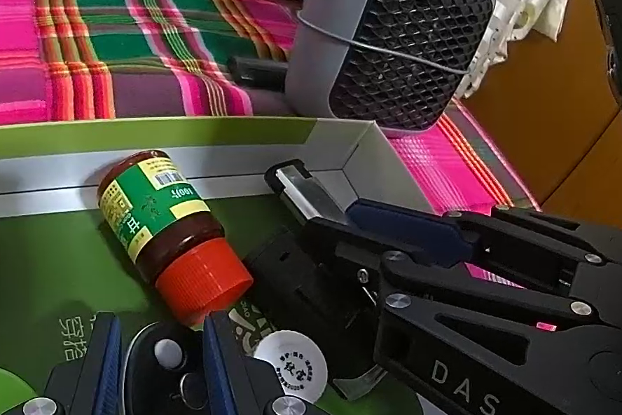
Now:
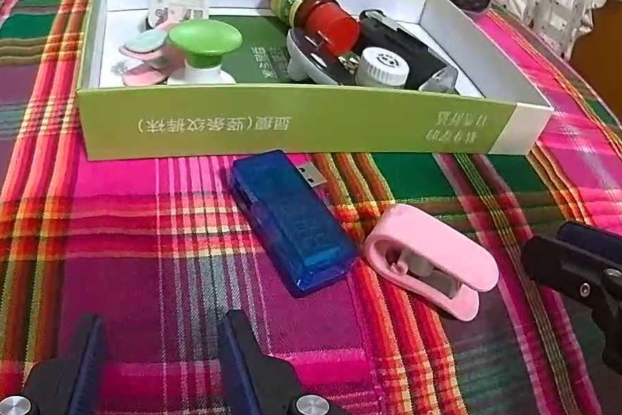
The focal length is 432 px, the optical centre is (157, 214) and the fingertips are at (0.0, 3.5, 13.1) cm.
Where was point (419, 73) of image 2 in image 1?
[343, 372]
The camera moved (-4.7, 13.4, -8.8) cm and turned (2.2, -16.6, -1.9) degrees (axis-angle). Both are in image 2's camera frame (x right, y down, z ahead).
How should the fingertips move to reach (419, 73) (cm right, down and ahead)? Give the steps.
Match in image 1: (343, 372)
Lens distortion: too large to triangulate
Depth ≈ 19.2 cm
Right of the camera ≈ 14.0 cm
Down from the camera ≈ -7.5 cm
From the fingertips = (right, down, depth) − fingertips = (14.0, -7.5, 19.2) − (0.0, 3.5, 13.1) = (14.0, -11.0, 6.1) cm
Is that point where the fingertips would close? no
